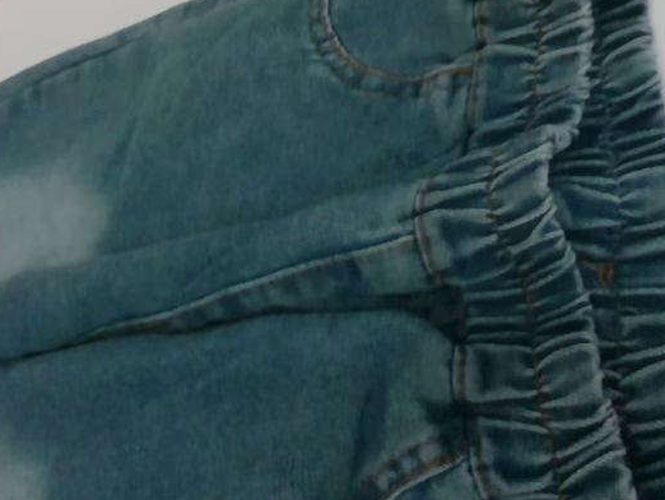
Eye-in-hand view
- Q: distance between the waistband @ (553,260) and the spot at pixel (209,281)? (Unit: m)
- approximately 0.123 m
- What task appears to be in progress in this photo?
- The task is not certain, but a denim garment lying on a pale surface may be about to be handled or folded.
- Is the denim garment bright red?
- No, it is blue.
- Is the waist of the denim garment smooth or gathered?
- The waist of the denim garment is gathered into many small folds.
